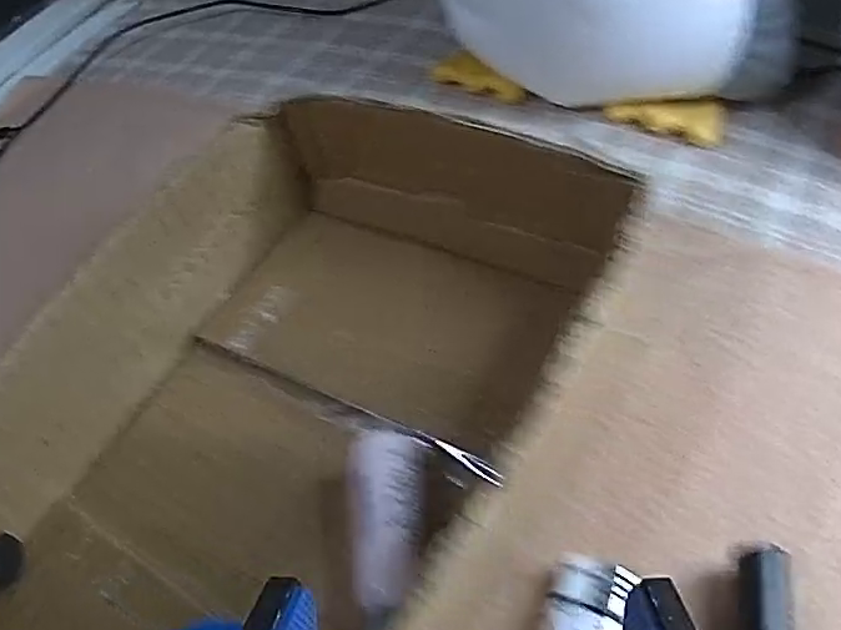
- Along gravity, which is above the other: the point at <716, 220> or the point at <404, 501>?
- the point at <404, 501>
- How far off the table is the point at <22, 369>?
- 0.055 metres
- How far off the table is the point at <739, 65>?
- 0.034 metres
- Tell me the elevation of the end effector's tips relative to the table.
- 0.091 metres
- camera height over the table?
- 0.217 metres
